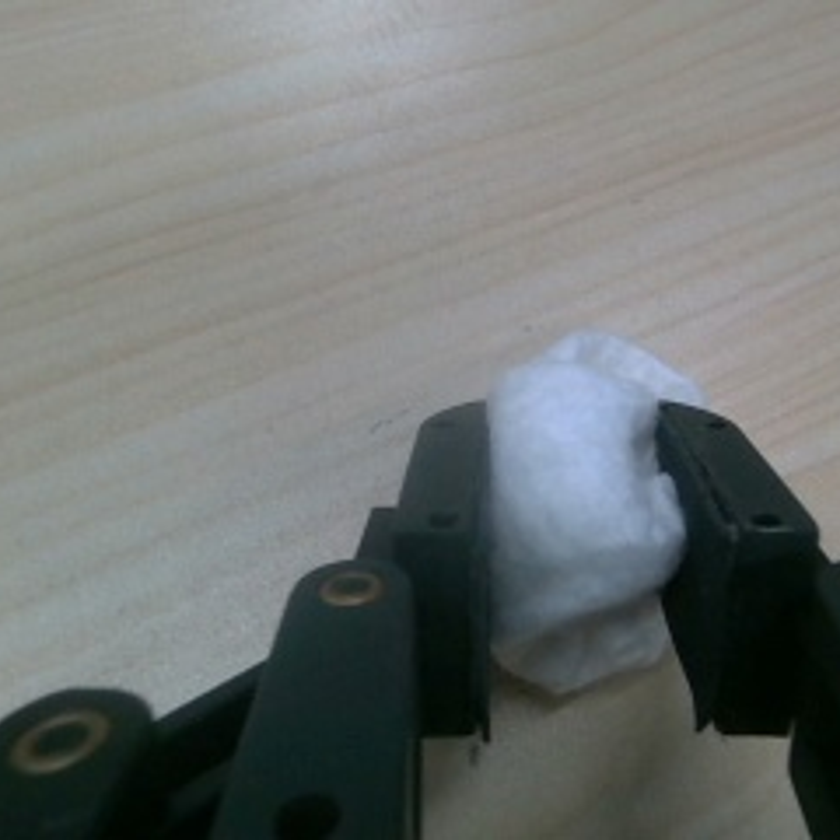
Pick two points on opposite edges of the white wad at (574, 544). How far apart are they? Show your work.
Physical size ≈ 4.7 cm
Endpoints: (551, 694), (607, 335)
Apparent size = √((607 − 551)² + (694 − 335)²) = 363 px
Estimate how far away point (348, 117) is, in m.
0.142
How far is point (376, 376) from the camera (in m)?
0.121
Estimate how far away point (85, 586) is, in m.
0.104
